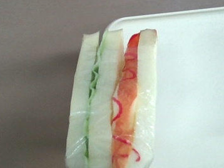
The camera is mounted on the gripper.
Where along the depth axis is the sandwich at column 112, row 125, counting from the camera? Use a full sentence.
The z-distance from the camera to the sandwich at column 112, row 125 is 11.7 cm.
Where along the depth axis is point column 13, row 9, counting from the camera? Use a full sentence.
The z-distance from the camera to point column 13, row 9 is 34.5 cm.
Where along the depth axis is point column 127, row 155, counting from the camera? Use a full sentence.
The z-distance from the camera to point column 127, row 155 is 10.9 cm.
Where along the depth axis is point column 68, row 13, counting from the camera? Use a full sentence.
The z-distance from the camera to point column 68, row 13 is 34.0 cm.
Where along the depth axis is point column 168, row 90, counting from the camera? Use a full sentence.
The z-distance from the camera to point column 168, row 90 is 35.3 cm.
